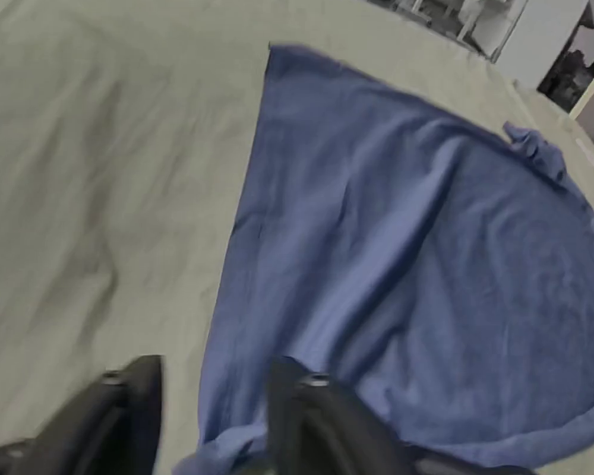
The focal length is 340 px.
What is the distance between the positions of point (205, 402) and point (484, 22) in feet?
15.153

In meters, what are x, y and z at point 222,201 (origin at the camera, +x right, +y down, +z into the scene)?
(-0.054, -0.026, 0.241)

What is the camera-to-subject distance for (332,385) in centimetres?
8.8

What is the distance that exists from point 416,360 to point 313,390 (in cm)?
16.0

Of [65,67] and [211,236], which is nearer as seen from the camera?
[211,236]

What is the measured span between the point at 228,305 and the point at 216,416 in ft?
0.215

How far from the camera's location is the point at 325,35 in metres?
0.515

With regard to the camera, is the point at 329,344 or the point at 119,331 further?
the point at 329,344

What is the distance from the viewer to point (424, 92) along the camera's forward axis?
1.642 feet

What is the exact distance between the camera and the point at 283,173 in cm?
27.5

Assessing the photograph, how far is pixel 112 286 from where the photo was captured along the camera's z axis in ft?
0.580

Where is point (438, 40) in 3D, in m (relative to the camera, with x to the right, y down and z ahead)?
(0.427, -0.532, 0.811)

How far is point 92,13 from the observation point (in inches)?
14.00

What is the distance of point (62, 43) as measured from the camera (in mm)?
293

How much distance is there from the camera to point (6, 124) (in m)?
0.206

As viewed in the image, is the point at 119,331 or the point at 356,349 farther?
the point at 356,349

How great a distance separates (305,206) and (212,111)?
0.430 feet

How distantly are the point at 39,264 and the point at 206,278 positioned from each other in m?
0.107

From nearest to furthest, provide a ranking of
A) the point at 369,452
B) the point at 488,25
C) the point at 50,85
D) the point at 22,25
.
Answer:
1. the point at 369,452
2. the point at 50,85
3. the point at 22,25
4. the point at 488,25

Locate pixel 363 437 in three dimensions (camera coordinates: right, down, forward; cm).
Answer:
(1.7, 4.4, 6.8)

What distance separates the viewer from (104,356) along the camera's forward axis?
0.154 metres

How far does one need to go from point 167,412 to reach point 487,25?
4.524m

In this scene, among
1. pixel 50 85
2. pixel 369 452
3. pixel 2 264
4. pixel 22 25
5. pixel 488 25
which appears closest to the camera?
pixel 369 452
